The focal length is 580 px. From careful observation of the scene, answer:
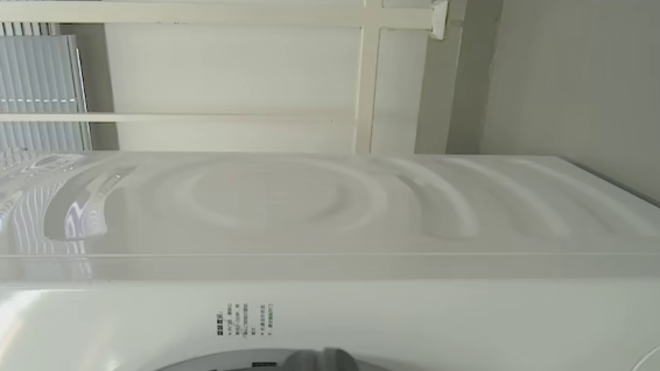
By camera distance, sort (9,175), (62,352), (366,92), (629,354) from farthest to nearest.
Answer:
1. (366,92)
2. (9,175)
3. (629,354)
4. (62,352)

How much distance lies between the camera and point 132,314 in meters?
0.400

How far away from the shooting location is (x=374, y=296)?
16.47 inches

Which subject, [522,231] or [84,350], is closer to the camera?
[84,350]

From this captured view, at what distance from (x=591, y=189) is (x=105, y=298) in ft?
1.588

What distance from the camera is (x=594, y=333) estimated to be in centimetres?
45.7

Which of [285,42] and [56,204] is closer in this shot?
[56,204]

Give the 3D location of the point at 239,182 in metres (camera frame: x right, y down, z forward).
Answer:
(-0.090, -0.002, 0.568)

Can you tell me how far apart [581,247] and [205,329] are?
11.79 inches

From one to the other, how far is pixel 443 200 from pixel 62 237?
0.338 m

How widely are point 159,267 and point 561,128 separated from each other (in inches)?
26.24

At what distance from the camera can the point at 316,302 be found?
414 mm

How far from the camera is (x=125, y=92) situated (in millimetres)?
1134

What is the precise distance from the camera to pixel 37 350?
1.312 feet

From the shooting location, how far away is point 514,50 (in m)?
1.045

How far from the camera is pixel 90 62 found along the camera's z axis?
3.589 ft

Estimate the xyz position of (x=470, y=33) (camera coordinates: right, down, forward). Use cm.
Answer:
(24.9, -26.8, 108.8)

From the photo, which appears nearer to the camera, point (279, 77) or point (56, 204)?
point (56, 204)

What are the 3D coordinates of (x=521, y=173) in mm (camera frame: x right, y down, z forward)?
(206, -11, 637)

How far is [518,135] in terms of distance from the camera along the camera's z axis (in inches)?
39.92

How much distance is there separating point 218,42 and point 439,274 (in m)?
0.833

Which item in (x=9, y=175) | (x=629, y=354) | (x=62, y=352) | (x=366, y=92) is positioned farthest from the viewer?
(x=366, y=92)

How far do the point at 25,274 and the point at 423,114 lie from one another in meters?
0.944
